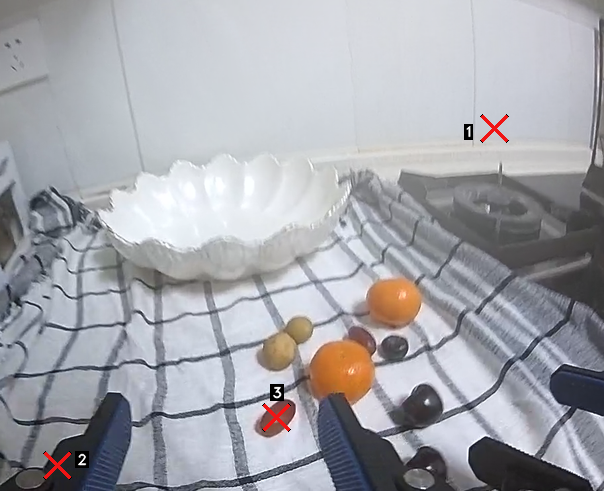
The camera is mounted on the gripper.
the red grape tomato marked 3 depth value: 24.1 cm
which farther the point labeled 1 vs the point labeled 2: the point labeled 1
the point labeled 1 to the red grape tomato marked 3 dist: 71.5 cm
